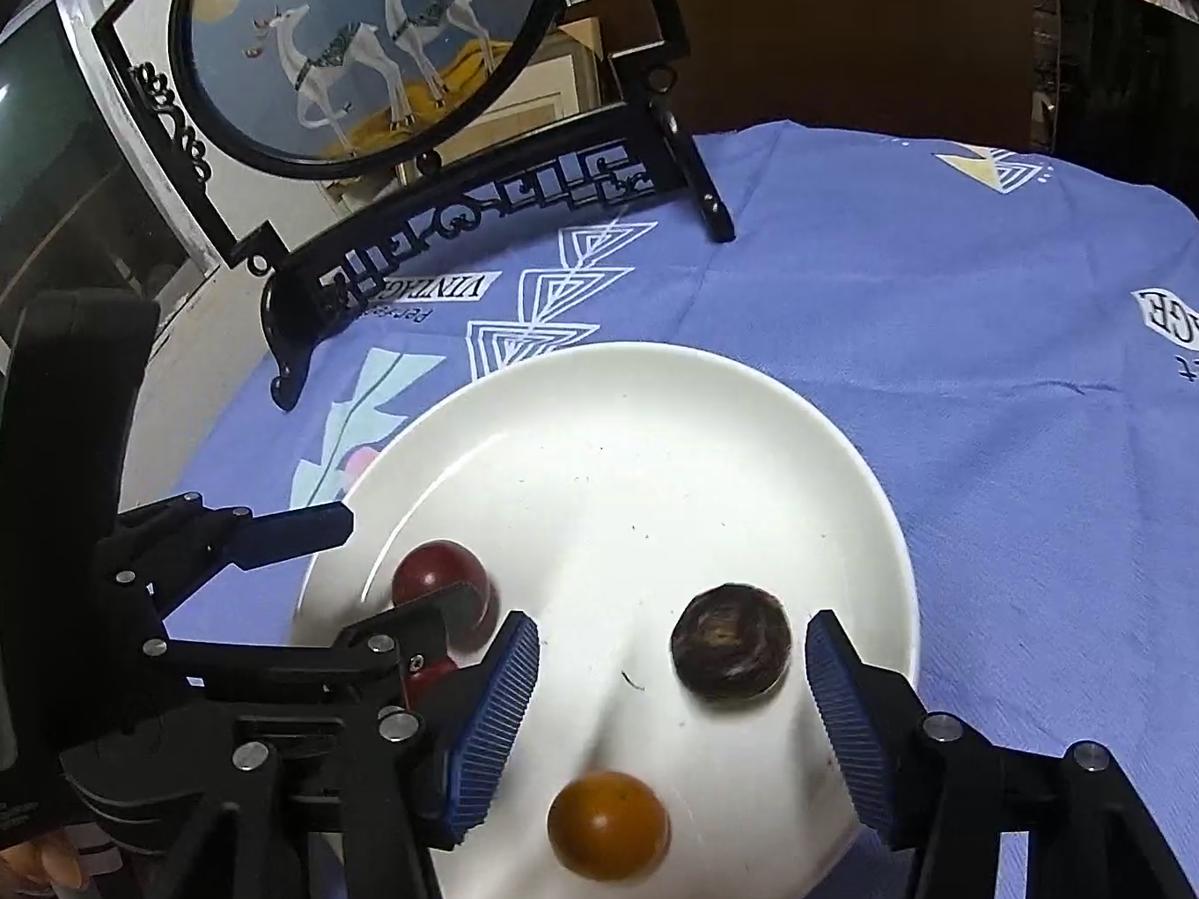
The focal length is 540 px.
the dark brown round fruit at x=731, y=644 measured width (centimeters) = 3.9
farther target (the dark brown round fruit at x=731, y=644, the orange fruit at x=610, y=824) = dark brown round fruit
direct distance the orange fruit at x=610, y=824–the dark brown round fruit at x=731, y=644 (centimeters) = 6.7
